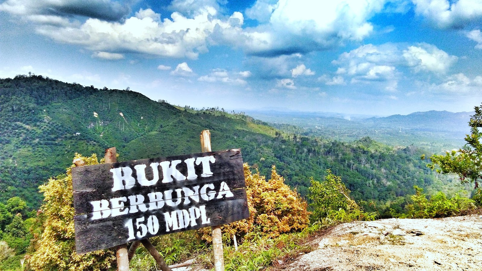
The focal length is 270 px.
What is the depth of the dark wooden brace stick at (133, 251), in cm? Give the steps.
Endpoints: (139, 240), (128, 261)
Physical span ≈ 34.4 cm
Span in the image = √((139 − 128)² + (261 − 240)²) = 24 px
Distance from the camera = focal length × physical span / span in the image = 270 × 34.4 / 24 = 387.0 cm
